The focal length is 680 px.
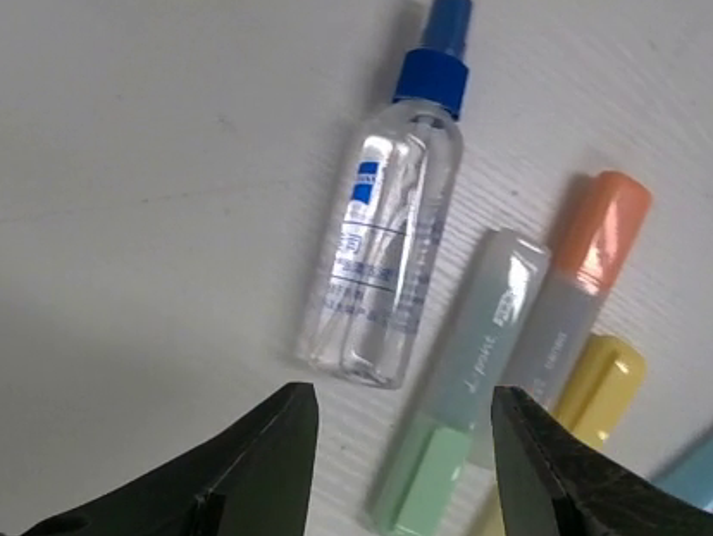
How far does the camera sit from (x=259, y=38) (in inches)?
8.95

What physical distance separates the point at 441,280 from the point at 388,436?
0.195 feet

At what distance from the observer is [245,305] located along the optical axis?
8.93 inches

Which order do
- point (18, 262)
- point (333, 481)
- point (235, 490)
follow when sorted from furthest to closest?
point (333, 481)
point (18, 262)
point (235, 490)

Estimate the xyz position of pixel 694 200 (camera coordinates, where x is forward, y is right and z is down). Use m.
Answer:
(0.265, 0.138, -0.028)

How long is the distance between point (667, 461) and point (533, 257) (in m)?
0.111

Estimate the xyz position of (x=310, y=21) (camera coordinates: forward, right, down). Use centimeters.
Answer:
(23.1, -1.4, -8.0)

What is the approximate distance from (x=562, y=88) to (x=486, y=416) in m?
0.125

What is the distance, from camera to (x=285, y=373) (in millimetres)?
230

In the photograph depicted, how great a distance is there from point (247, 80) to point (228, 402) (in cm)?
10.5

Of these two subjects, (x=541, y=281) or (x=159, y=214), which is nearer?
(x=159, y=214)

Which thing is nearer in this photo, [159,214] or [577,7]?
[159,214]

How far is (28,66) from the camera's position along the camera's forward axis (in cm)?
21.3

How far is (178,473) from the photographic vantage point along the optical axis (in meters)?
0.095

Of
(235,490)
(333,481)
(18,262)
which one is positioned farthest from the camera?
(333,481)

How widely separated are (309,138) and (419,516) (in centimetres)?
13.4

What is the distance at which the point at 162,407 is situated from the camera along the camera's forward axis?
22.1cm

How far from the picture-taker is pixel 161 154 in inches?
8.70

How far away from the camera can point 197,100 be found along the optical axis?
22.3cm

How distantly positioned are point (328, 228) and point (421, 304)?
0.041 meters

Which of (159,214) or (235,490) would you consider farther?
(159,214)

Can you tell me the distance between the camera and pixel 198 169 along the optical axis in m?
0.224

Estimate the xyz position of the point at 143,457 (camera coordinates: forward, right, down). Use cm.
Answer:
(22.0, -6.8, 6.1)
